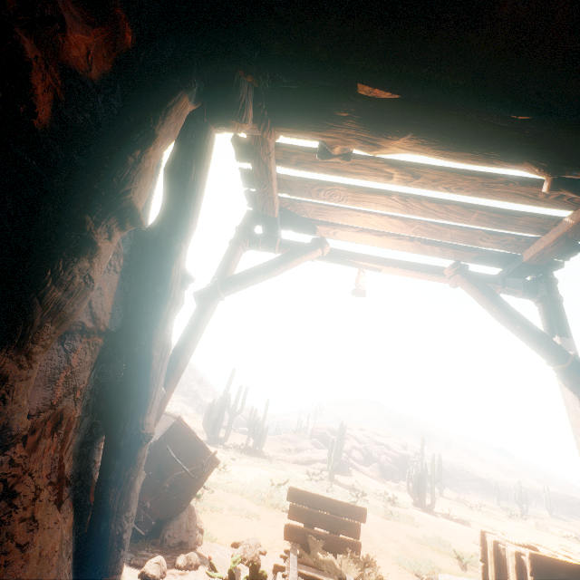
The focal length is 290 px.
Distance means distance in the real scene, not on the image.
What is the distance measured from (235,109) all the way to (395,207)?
7.94 feet

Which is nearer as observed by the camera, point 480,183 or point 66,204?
point 66,204

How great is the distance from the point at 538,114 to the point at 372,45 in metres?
1.47

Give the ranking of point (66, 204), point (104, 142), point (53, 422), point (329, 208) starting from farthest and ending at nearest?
1. point (329, 208)
2. point (53, 422)
3. point (104, 142)
4. point (66, 204)

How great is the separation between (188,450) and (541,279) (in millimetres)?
5683

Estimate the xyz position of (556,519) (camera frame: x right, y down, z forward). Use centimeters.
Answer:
(4320, 3718, 4694)

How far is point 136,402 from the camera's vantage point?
2.58 m

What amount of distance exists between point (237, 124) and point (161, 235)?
3.75 ft

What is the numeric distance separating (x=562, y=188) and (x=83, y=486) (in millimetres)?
5039

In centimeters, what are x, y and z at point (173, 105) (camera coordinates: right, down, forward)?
(-87, -138, 217)

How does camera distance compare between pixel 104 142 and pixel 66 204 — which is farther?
pixel 104 142

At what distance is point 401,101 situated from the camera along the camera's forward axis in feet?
7.78

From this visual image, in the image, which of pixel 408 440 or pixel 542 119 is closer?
pixel 542 119

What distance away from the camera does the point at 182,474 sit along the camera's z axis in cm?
391

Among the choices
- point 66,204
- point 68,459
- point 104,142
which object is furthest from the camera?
point 68,459

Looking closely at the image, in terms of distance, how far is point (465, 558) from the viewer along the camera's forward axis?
8258mm

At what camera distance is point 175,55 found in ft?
7.67

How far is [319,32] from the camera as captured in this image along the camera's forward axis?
208 centimetres

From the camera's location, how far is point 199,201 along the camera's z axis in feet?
8.91

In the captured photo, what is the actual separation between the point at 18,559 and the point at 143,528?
7.10ft

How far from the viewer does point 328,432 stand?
1203 inches

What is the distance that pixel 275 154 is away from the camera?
355 centimetres

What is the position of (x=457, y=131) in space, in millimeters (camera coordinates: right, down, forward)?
(1332, -1260, 2311)
